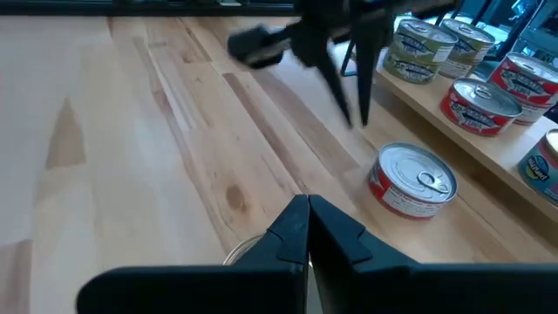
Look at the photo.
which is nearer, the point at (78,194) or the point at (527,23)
the point at (78,194)
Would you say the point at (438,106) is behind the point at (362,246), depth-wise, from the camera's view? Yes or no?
yes
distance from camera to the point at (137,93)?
353 mm
